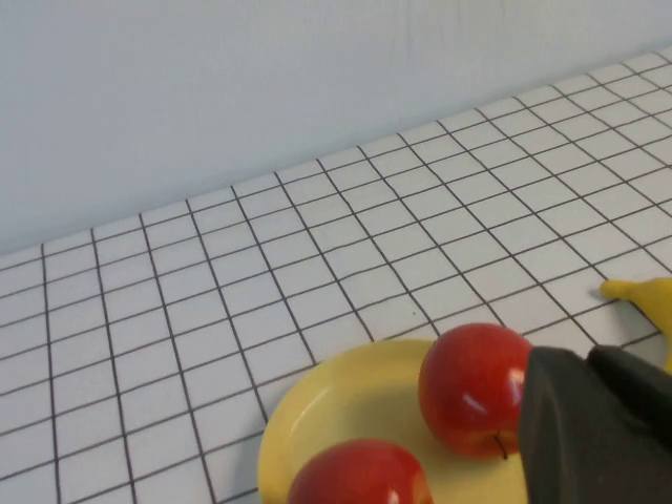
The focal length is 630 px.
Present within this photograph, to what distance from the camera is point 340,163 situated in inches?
26.55

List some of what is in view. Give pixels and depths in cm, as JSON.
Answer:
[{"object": "plate", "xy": [347, 394], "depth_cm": 44.9}, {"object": "apples", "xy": [357, 476], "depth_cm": 32.4}]

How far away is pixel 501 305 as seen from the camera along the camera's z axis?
492 mm

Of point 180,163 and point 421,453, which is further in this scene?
point 180,163

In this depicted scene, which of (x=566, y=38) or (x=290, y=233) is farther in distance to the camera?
(x=566, y=38)

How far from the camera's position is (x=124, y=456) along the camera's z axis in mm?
445

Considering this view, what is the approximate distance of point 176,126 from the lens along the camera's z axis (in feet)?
2.025

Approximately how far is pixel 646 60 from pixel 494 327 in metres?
0.515

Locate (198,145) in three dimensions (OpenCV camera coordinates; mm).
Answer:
(-134, -116, 639)

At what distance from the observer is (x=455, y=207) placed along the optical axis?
58.8 cm

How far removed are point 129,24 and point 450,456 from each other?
42.7 cm

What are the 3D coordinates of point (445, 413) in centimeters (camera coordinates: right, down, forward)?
(6.5, 8.8, 36.4)

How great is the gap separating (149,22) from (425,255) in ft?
1.012

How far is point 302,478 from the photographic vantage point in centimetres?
34.2

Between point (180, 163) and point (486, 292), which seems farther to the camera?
point (180, 163)

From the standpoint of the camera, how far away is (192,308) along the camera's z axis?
0.545 metres

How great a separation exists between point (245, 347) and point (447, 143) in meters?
0.319

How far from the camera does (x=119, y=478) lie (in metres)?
0.433
